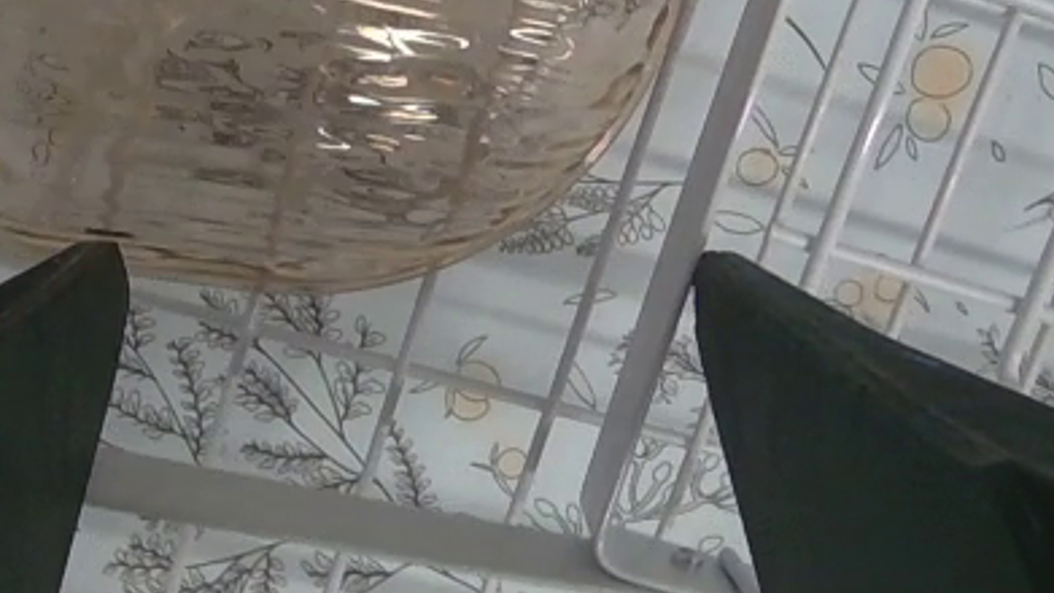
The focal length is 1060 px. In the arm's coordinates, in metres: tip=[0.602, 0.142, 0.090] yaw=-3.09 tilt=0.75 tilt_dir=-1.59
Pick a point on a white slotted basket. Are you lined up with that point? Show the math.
White slotted basket: pixel (990, 14)
Spot straight below the gripper: (389, 191)
Error right in the image ≈ 0.122 m
Error up in the image ≈ 0.036 m
Image right, in the arm's axes = (cos(yaw), sin(yaw)) = (cos(-3.09), sin(-3.09)) = (-0.999, -0.052)
Image up, in the arm's axes = (-sin(yaw), cos(yaw)) = (0.052, -0.999)
Move = error right * image right + error up * image up = 0.122 * (-0.999, -0.052) + 0.036 * (0.052, -0.999) = (-0.120, -0.042) m
Target = tip + move = (0.602, 0.142) + (-0.120, -0.042) = (0.482, 0.100) m
Length of the move = sqrt((-0.120)^2 + (-0.042)^2) = 0.127 m
Lined up (within 0.02 m)? 0.127 >= 0.02, so no
